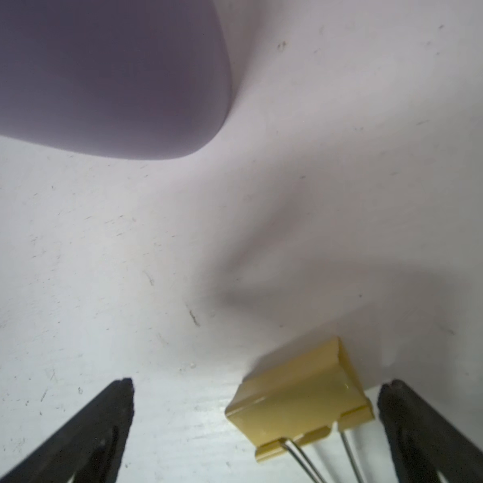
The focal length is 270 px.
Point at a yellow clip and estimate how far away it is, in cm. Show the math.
Location: (289, 403)
Opposite edges: (242, 432), (357, 376)
Span in the image = sqrt((357 - 242)^2 + (432 - 376)^2) = 128 px
Real span: about 5.2 cm
Distance = focal length * real span / span in the image = 270 * 5.2 / 128 = 11.0 cm
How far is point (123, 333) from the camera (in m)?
0.147
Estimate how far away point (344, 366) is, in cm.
10.0
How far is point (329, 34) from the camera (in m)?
0.111
